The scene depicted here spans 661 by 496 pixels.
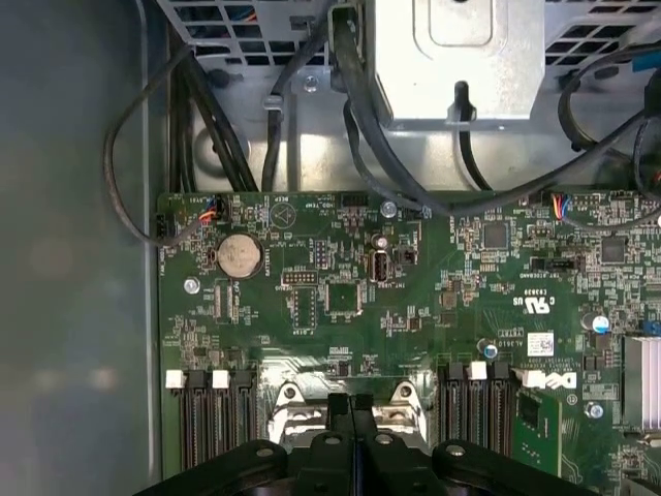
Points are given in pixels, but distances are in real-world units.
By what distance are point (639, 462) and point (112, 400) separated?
24.5cm

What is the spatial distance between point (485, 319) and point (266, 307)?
0.106 m

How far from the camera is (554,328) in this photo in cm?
19.8

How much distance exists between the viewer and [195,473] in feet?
0.308

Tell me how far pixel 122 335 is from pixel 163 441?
0.064 metres

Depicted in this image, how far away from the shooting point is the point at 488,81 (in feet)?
0.374

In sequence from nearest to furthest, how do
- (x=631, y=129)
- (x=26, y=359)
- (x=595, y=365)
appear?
1. (x=26, y=359)
2. (x=631, y=129)
3. (x=595, y=365)

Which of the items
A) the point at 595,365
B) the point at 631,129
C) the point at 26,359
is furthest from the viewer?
the point at 595,365

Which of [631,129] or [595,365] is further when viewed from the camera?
[595,365]

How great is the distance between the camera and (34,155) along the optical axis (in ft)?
0.382

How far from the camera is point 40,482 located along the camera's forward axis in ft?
0.387

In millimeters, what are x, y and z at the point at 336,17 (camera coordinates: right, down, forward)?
(3, -78, 134)

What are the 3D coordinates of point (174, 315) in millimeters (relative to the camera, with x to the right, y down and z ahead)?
(-74, 30, 196)

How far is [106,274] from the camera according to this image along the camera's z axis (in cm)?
15.5

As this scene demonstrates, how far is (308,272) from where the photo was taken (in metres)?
0.197

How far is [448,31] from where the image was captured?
11.4 cm

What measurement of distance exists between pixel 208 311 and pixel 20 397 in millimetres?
91

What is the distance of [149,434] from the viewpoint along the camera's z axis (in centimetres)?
18.9

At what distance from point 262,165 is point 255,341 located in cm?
8.8

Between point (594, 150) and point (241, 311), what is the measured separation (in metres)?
0.177

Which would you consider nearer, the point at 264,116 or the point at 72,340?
the point at 72,340

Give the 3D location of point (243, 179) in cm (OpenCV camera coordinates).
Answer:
(-4.3, -3.7, 20.7)

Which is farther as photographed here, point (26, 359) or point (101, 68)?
point (101, 68)
